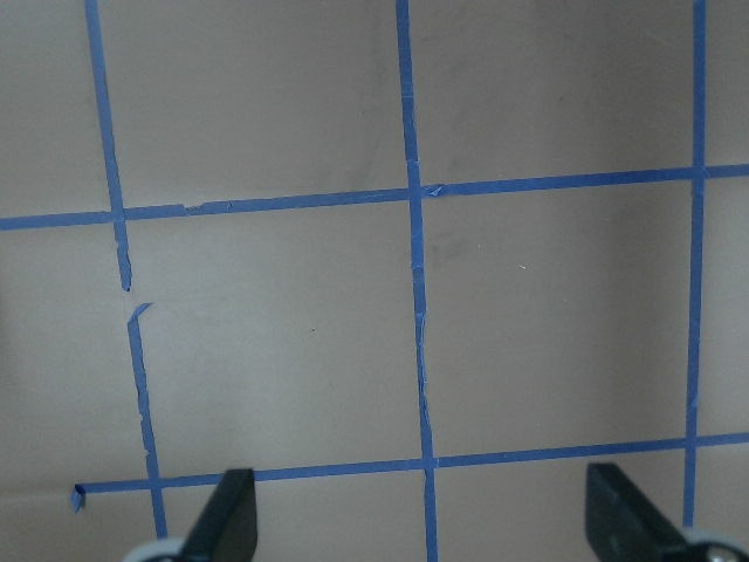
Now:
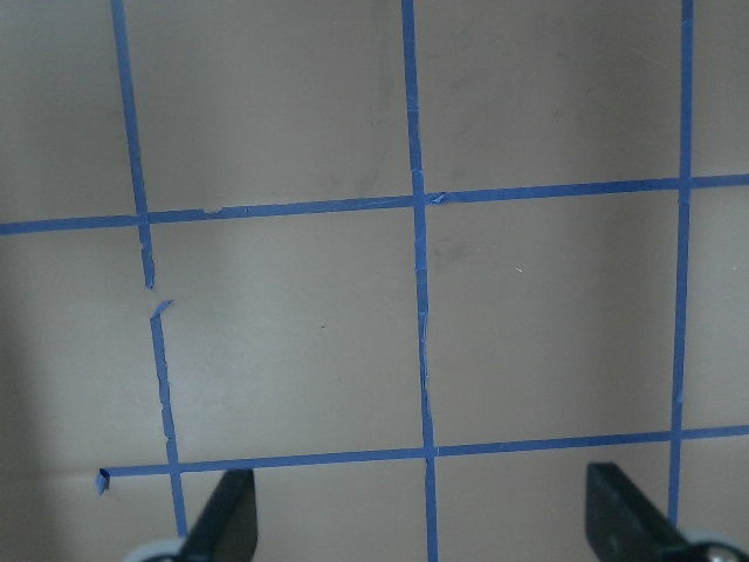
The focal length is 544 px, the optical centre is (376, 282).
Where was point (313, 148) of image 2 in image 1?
[300, 137]
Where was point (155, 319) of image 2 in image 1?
[132, 323]
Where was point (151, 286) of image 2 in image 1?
[128, 287]
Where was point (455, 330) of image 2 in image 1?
[455, 332]
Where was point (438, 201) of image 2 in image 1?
[435, 194]
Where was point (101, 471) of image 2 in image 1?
[76, 487]
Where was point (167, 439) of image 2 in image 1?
[147, 452]
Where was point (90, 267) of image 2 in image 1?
[62, 268]
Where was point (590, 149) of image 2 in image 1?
[597, 137]
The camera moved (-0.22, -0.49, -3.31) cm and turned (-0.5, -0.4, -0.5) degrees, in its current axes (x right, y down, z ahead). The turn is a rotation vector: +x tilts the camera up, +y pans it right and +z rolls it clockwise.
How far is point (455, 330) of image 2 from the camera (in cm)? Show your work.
Same point in image 1: (455, 332)
Lens distortion: small
Corrected for the turn = (455, 332) rotated by (0.5, 0.4, 0.5) degrees = (458, 328)
Shift in x = 458 - 455 = 3 px, too small to triangulate
Depth by eye: about 50.2 cm
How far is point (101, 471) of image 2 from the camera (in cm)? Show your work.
Same point in image 1: (76, 487)
Lens distortion: small
Corrected for the turn = (76, 487) rotated by (0.5, 0.4, 0.5) degrees = (80, 478)
Shift in x = 80 - 101 = -21 px
Pixels from centre = 80 - 376 = -296 px
Depth = (focal length * move right - pixels from centre * move ahead) / shift = (544 * (-0.22) - (-296) * (-3.31)) / (-21) = (-119.68 - 979.76) / (-21) = -1099.44 / (-21) = 52.4 cm
